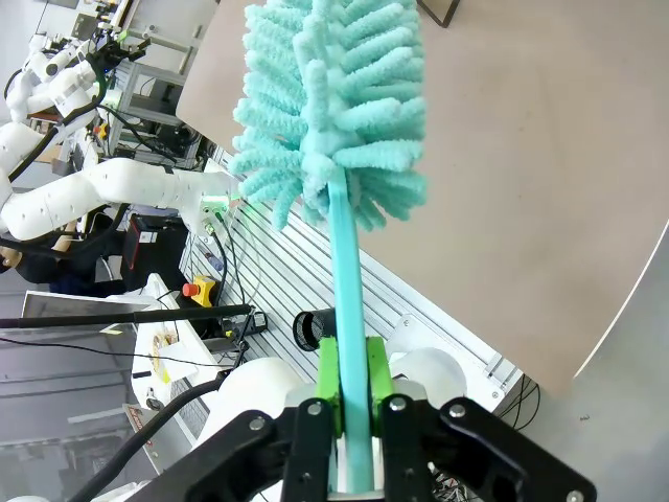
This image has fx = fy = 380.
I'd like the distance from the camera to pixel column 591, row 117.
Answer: By my estimate, pixel column 591, row 117 is 36.1 centimetres from the camera.
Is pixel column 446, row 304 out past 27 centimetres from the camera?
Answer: yes
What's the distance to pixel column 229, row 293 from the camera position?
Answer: Relative to the camera, pixel column 229, row 293 sits at a depth of 106.2 centimetres.
